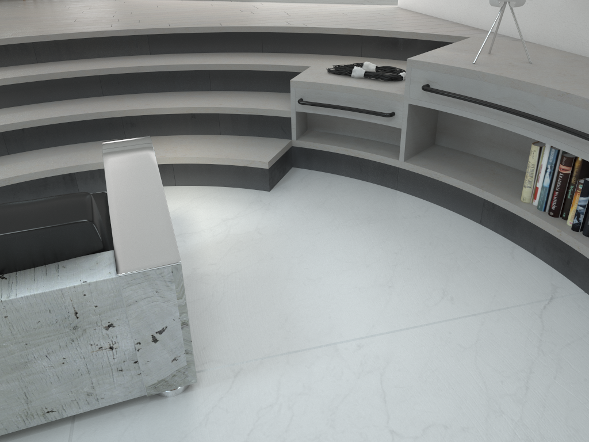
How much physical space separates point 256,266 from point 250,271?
0.14ft

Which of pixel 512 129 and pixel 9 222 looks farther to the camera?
pixel 512 129

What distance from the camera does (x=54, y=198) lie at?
1.16 m

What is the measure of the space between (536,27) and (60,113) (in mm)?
2648

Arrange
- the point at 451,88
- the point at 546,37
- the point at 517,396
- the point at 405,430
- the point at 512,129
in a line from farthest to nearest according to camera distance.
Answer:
the point at 546,37 → the point at 451,88 → the point at 512,129 → the point at 517,396 → the point at 405,430

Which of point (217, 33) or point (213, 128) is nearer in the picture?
point (213, 128)

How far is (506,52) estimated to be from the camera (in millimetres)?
2494

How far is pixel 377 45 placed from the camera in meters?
3.21

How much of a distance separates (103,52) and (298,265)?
225 centimetres

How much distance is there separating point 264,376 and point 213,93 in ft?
6.91

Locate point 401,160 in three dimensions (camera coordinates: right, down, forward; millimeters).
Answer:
(554, -235, 2645)

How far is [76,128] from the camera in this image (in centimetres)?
295

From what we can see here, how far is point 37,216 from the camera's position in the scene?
1.10 meters

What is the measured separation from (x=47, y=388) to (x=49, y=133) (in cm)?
196

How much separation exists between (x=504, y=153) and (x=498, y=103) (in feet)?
1.63

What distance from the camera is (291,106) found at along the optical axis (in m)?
2.87

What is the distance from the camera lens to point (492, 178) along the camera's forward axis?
7.98ft

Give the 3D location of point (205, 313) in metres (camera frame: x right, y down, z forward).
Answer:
(-0.33, 0.40, 1.87)

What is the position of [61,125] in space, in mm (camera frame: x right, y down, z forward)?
(-1334, -457, 2915)

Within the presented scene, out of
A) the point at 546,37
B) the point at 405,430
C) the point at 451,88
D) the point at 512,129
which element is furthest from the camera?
the point at 546,37

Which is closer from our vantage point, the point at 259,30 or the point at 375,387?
the point at 375,387

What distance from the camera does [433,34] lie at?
2994 millimetres

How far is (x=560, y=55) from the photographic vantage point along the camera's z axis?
2.40m
